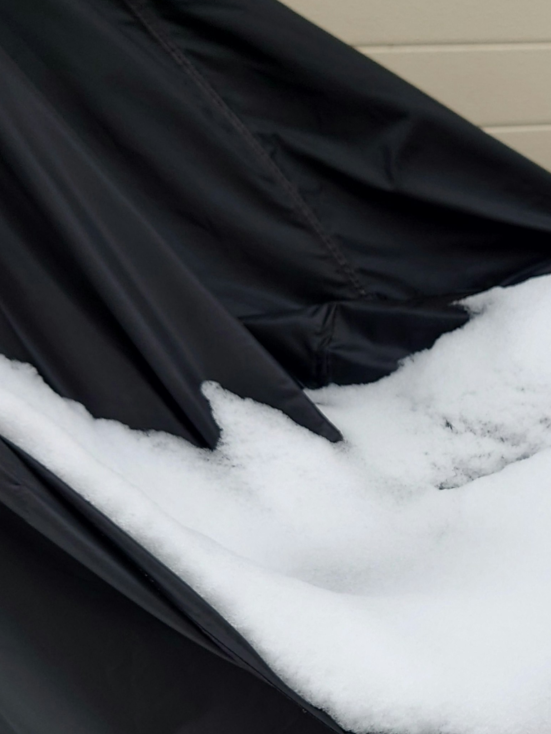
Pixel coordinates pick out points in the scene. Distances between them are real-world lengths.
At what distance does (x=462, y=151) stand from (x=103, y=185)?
0.45m

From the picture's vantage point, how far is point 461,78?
194 centimetres

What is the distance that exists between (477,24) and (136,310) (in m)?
0.91

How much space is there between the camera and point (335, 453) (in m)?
1.33

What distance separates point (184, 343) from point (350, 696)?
0.45 meters

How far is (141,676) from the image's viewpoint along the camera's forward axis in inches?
41.1

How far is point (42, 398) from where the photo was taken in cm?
119

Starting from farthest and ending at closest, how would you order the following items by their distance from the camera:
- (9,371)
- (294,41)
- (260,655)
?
(294,41), (9,371), (260,655)

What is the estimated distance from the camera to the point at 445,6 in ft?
6.23

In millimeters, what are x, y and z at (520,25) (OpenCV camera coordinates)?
(366, -508, 1931)

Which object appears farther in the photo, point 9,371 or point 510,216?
point 510,216

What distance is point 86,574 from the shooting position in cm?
104

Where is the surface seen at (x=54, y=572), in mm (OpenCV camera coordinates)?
(-174, 164, 1041)

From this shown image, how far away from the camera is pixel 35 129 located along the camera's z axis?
1212 millimetres

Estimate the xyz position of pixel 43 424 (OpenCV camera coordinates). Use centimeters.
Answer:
(-18, 5, 105)

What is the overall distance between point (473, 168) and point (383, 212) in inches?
4.7

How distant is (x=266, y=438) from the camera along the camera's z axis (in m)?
1.30

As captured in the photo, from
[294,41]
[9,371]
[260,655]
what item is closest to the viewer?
[260,655]

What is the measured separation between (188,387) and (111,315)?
10cm

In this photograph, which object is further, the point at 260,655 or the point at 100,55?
the point at 100,55

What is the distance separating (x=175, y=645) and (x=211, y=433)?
300mm

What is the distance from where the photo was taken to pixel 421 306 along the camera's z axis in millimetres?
1492
